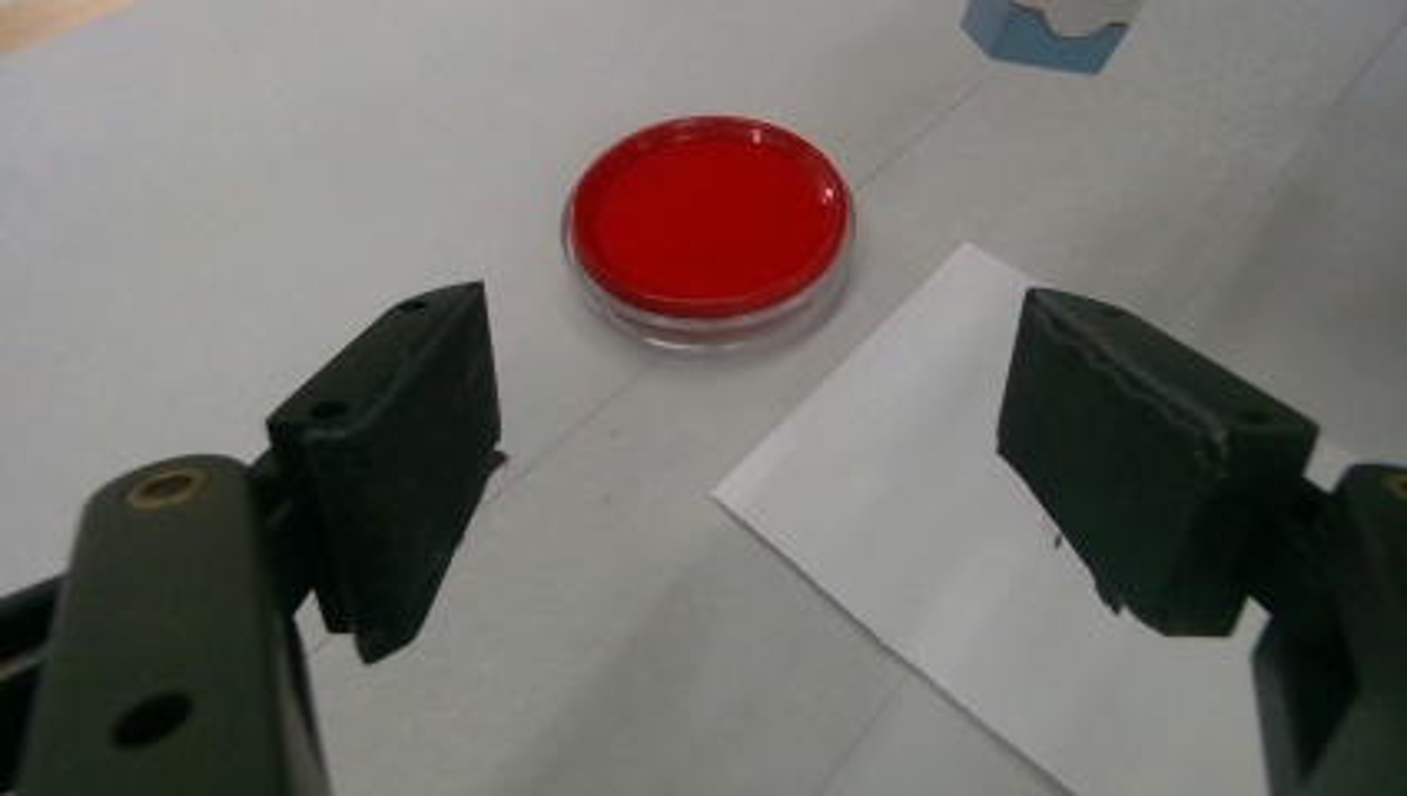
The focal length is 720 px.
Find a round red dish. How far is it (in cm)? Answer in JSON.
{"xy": [711, 227], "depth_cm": 19.5}
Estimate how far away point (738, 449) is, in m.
0.17
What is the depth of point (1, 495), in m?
0.17
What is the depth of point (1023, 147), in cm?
22.7
